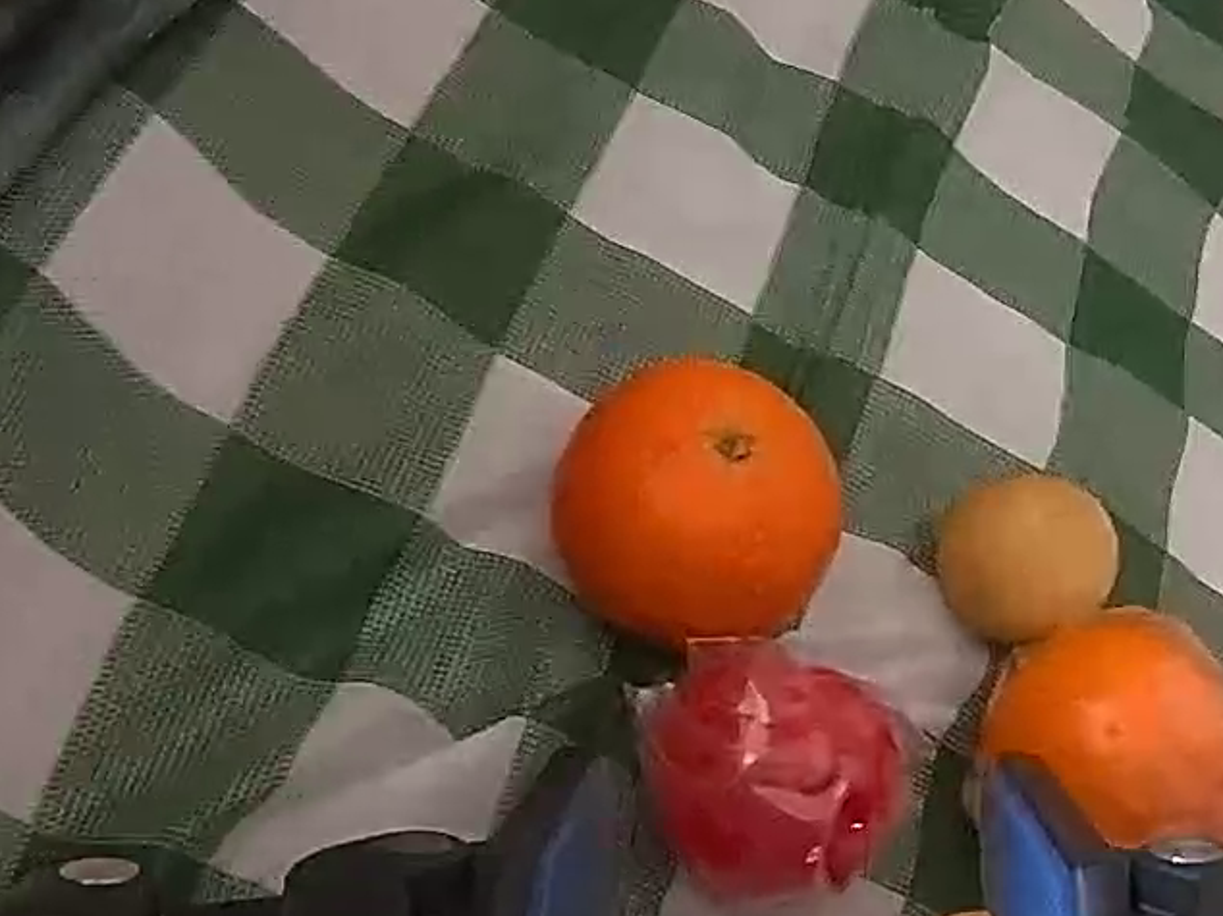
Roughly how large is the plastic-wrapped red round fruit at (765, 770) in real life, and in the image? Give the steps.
Real size: about 3.3 cm
Endpoints: (645, 780), (910, 760)
Apparent size = sqrt((910 - 645)^2 + (780 - 760)^2) = 266 px
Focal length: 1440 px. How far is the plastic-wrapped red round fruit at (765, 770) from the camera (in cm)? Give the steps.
Distance = focal length * real size / apparent size = 1440 * 3.3 / 266 = 17.9 cm
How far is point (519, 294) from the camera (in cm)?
20.6
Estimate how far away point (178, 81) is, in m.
0.183
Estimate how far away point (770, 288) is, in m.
0.230
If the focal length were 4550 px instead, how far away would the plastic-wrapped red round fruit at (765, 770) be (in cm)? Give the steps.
Distance = focal length * real size / apparent size = 4550 * 3.3 / 266 = 56.4 cm
